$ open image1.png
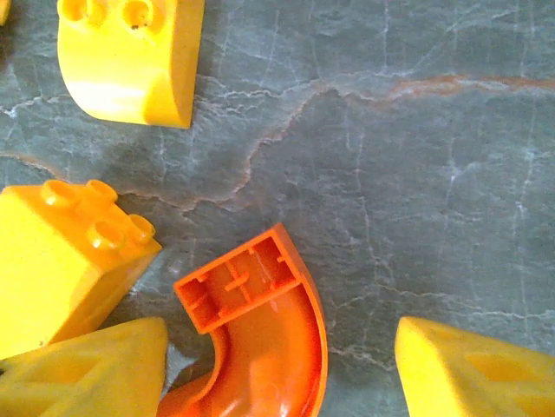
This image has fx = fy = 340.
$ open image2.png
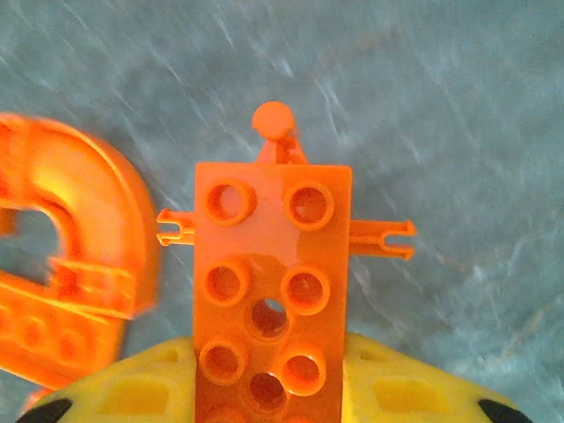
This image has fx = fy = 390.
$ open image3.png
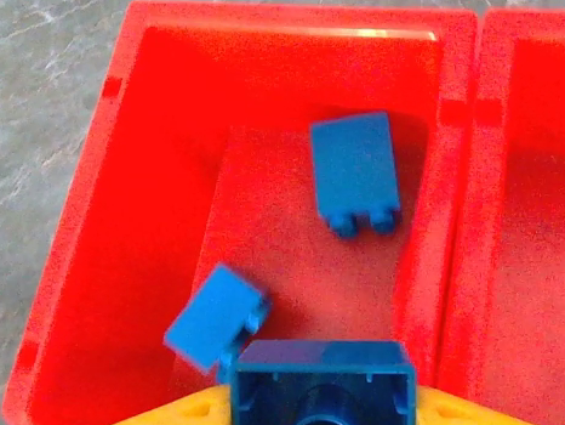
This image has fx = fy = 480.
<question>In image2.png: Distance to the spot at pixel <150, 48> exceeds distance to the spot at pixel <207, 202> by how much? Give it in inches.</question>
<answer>approx. 2.7 inches</answer>
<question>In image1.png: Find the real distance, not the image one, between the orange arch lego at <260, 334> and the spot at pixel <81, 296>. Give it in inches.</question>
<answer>approx. 2.0 inches</answer>
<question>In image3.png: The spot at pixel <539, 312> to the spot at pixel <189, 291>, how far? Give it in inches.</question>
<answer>approx. 5.9 inches</answer>
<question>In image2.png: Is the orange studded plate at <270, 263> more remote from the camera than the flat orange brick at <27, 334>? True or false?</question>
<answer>false</answer>
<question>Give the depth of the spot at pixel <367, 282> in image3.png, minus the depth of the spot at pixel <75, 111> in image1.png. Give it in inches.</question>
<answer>3.5 inches</answer>
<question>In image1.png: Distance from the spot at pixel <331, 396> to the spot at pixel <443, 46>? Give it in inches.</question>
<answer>approx. 4.3 inches</answer>
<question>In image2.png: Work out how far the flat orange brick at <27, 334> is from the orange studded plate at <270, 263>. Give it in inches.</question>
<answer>approx. 4.7 inches</answer>
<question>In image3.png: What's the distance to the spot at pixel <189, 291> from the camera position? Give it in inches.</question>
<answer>approx. 8.6 inches</answer>
